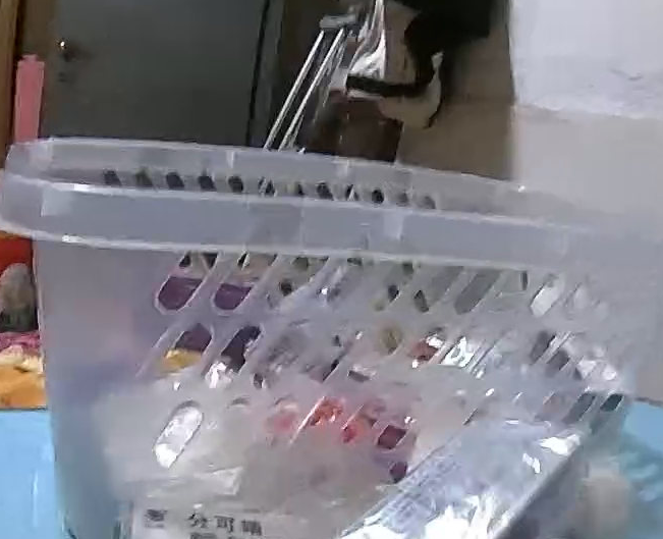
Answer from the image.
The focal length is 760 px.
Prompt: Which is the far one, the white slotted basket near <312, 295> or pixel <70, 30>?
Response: pixel <70, 30>

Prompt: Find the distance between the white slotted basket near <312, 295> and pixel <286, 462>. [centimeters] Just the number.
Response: 6.0

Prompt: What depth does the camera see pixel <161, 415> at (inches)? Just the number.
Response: 9.2

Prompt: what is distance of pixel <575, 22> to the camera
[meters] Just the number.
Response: 1.157

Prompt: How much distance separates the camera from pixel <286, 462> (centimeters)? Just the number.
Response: 25.4

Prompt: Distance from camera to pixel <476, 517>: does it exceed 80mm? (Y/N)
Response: Y

